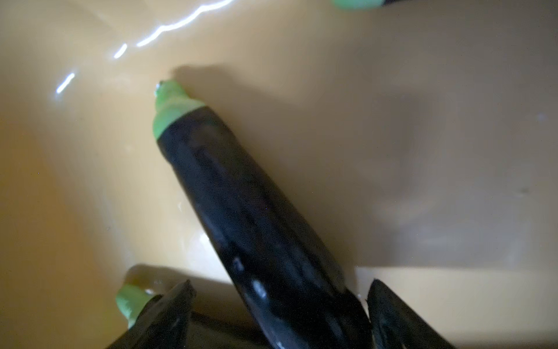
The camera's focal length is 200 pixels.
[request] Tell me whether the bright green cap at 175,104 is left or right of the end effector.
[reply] Left
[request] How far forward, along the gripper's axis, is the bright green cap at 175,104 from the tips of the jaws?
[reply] 28 mm
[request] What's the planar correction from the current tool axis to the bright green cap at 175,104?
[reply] 46 mm left, then 77 mm up
